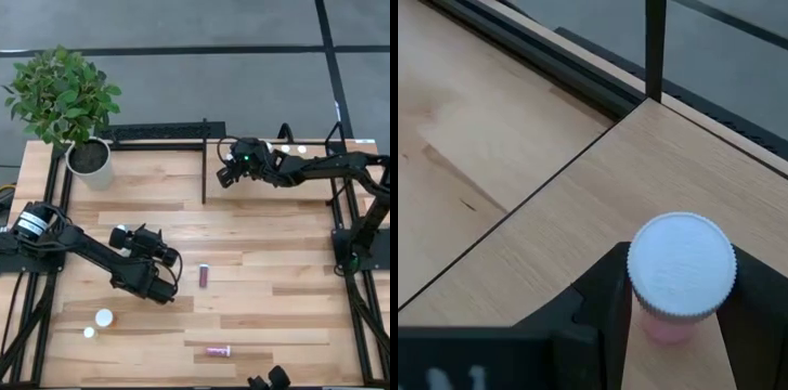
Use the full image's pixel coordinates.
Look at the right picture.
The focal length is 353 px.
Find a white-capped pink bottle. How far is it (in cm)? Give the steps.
Location: (681, 269)
Opposite edges: (632, 288), (736, 262)
Size in pixels = √((736 − 632)² + (288 − 262)²) = 107 px
Actual size ≈ 2.5 cm
Depth = focal length × actual size / size in pixels = 353 × 2.5 / 107 = 8.2 cm
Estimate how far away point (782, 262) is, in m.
0.15
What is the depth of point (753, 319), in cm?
7.5
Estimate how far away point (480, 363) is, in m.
0.04
